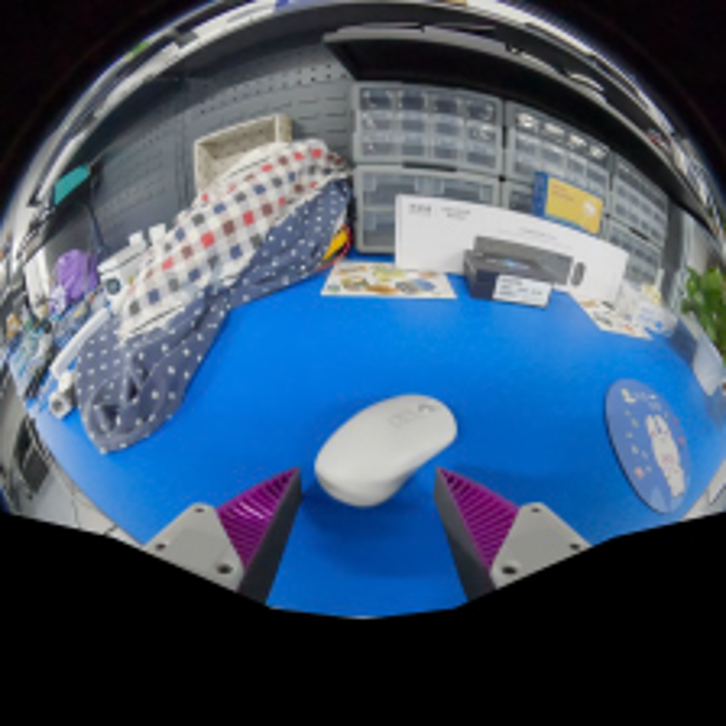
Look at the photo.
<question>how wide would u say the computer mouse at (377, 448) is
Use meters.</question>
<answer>0.060 metres</answer>
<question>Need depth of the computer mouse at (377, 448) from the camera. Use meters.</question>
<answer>0.190 metres</answer>
